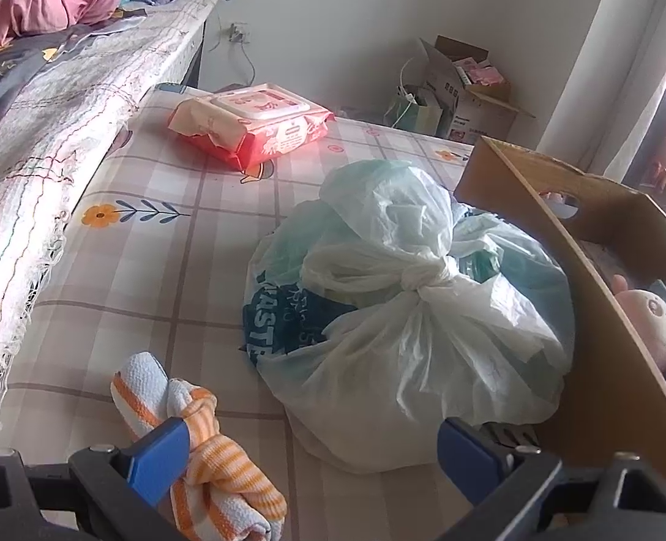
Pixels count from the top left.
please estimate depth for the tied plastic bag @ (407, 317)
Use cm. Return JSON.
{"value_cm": 26.2}
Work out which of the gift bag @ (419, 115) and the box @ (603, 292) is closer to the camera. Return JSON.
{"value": "box"}
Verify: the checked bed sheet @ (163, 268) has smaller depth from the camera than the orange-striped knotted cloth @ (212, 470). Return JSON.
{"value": false}
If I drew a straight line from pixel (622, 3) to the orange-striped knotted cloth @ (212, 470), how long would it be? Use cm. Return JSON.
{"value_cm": 191.5}
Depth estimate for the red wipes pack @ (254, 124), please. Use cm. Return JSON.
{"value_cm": 48.0}
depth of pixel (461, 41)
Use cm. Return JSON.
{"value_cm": 190.7}
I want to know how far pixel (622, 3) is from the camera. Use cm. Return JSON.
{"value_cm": 124.0}
